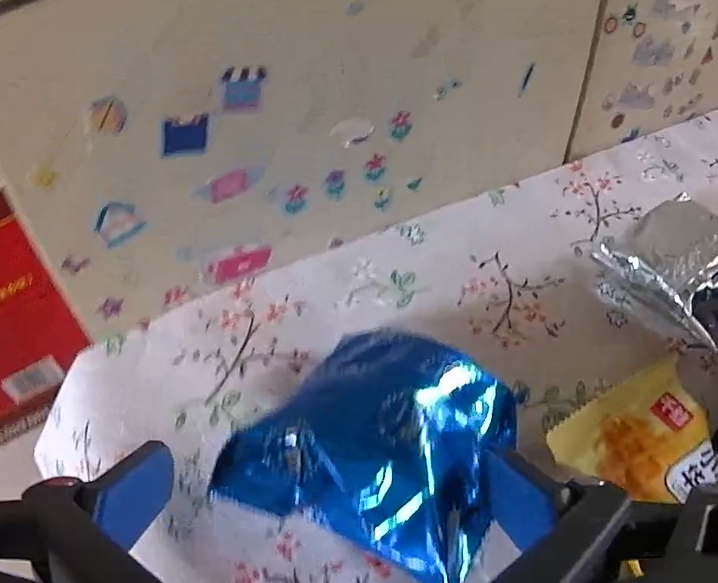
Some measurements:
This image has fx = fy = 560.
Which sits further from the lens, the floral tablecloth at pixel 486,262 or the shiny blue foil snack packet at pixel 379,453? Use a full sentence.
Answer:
Of the shiny blue foil snack packet at pixel 379,453 and the floral tablecloth at pixel 486,262, the one farther from the camera is the floral tablecloth.
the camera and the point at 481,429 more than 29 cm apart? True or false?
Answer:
False
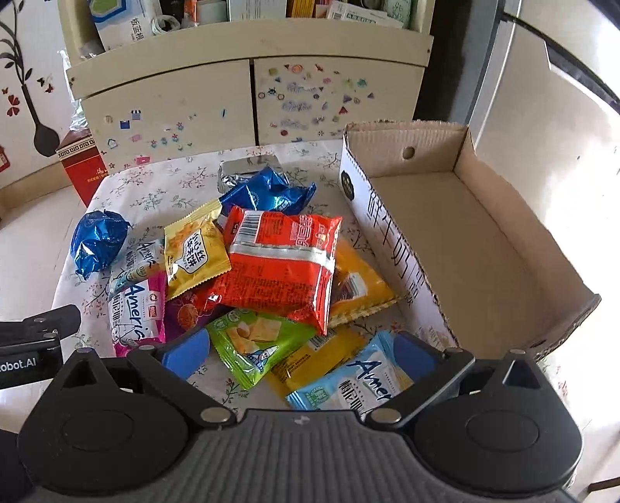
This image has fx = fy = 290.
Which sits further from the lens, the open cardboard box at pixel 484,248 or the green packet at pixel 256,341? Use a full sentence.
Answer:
Of the green packet at pixel 256,341 and the open cardboard box at pixel 484,248, the one farther from the camera is the open cardboard box.
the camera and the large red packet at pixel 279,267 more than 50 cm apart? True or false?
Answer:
False
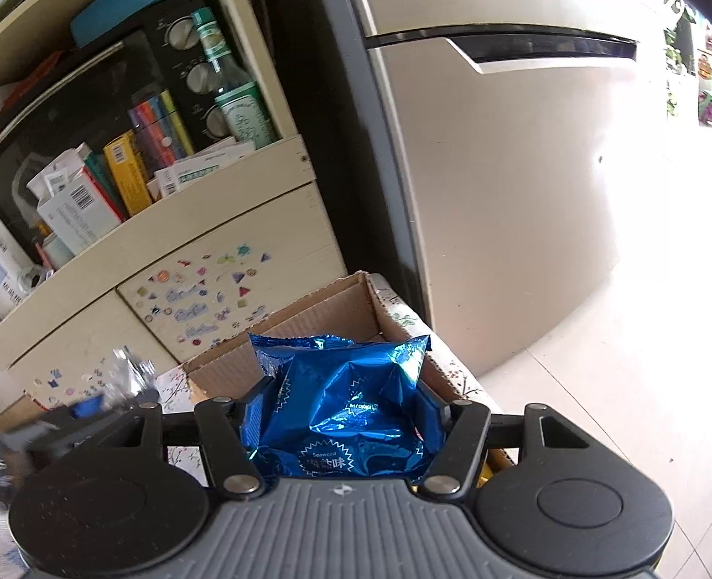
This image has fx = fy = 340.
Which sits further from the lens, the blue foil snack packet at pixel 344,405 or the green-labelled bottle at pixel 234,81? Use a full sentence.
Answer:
Of the green-labelled bottle at pixel 234,81 and the blue foil snack packet at pixel 344,405, the one farther from the camera is the green-labelled bottle.
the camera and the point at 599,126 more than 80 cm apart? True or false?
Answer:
False
